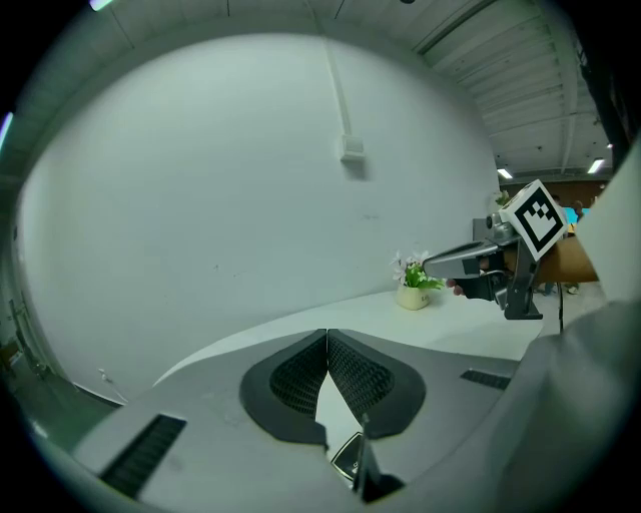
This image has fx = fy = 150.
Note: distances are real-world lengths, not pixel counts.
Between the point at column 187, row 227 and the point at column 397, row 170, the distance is 845 mm.
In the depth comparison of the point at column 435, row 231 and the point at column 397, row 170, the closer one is the point at column 397, row 170.
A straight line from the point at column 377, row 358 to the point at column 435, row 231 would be 860 mm long.
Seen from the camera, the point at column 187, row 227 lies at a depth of 401 mm.
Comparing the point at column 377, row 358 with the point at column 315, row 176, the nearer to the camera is the point at column 377, row 358.
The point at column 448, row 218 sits 710 mm from the camera.
